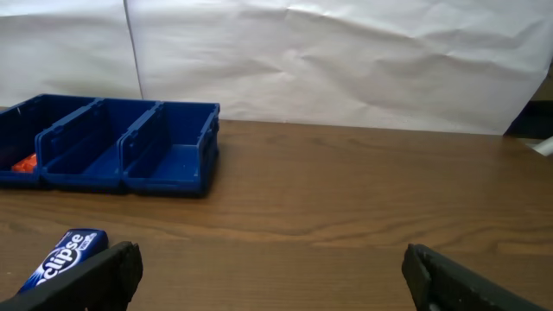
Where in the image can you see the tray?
(173, 176)

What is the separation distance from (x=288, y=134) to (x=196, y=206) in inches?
10.29

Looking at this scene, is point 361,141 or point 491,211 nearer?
point 491,211

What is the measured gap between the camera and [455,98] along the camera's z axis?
57.5 centimetres

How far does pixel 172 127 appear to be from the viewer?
0.48 metres

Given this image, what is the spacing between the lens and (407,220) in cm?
36.9

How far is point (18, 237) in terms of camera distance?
30.9 centimetres

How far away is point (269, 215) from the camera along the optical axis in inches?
14.22

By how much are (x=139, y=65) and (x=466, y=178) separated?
2.037 ft

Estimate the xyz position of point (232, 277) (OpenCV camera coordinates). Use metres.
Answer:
(-0.042, 0.118, 0.280)

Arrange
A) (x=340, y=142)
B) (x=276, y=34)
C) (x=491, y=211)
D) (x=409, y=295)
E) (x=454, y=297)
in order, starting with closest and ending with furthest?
(x=454, y=297) < (x=409, y=295) < (x=491, y=211) < (x=276, y=34) < (x=340, y=142)

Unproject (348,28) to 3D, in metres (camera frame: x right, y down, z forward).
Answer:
(0.131, -0.232, 0.502)

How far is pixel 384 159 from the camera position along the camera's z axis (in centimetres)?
50.4

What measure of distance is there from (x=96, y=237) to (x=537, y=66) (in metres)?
0.77

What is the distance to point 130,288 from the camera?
0.09 metres

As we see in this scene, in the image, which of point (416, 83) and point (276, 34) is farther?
point (416, 83)

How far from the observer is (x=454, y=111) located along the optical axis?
592 millimetres

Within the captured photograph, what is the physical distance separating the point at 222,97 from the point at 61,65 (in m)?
0.32

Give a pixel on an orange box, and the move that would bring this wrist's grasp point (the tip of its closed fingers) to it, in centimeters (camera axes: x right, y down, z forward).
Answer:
(24, 162), offset (-35.5, -2.4, 29.8)
